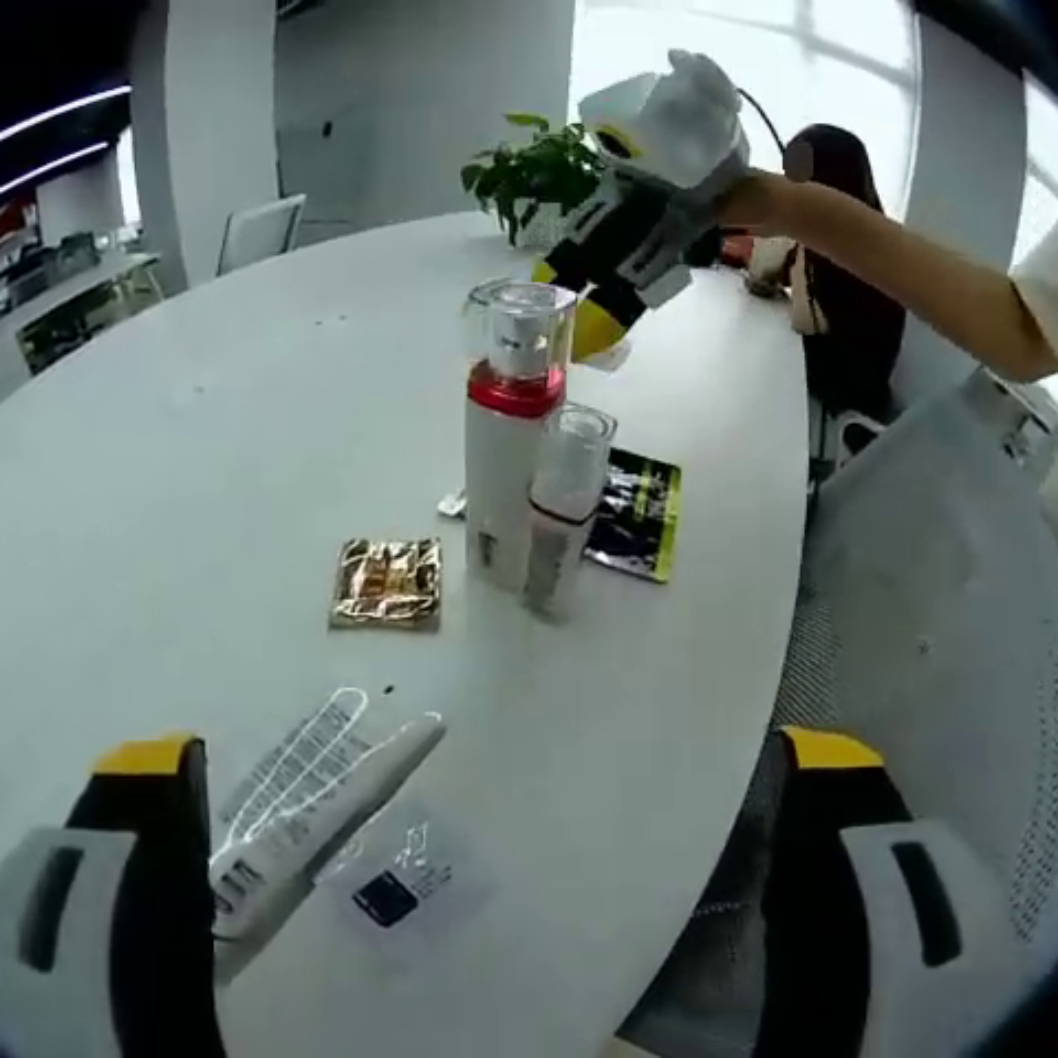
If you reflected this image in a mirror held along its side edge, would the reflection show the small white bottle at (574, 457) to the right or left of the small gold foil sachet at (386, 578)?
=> Left.
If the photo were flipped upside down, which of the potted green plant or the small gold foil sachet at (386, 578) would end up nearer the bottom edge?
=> The potted green plant.
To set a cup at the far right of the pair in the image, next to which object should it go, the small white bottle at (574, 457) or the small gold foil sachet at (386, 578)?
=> The small white bottle.
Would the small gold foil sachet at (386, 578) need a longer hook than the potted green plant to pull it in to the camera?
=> No.
